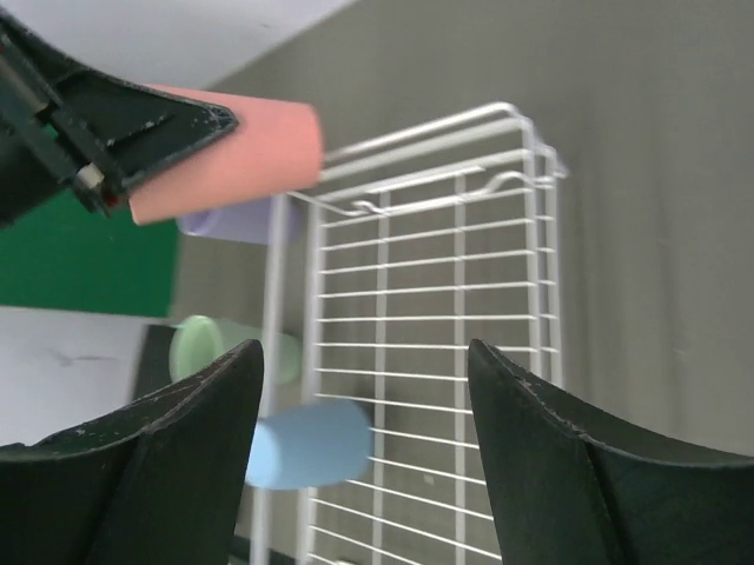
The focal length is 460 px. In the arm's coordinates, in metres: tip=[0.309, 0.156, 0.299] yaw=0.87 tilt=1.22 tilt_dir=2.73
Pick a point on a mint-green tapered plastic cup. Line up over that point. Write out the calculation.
Mint-green tapered plastic cup: at (203, 338)
Where the gripper would land: (586, 380)
Error right in the image ≈ -0.380 m
Error up in the image ≈ 0.051 m
Image right, in the arm's axes = (cos(yaw), sin(yaw)) = (cos(0.87), sin(0.87)) = (0.645, 0.764)
Image up, in the arm's axes = (-sin(yaw), cos(yaw)) = (-0.764, 0.645)
Move = error right · image right + error up · image up = -0.380 · (0.645, 0.764) + 0.051 · (-0.764, 0.645) = (-0.284, -0.257) m
New position = tip + move = (0.309, 0.156) + (-0.284, -0.257) = (0.025, -0.101) m
Length of the move = √((-0.284)² + (-0.257)²) = 0.383 m
Lined up before moving (within 0.02 m)? 0.383 ≥ 0.02, so no
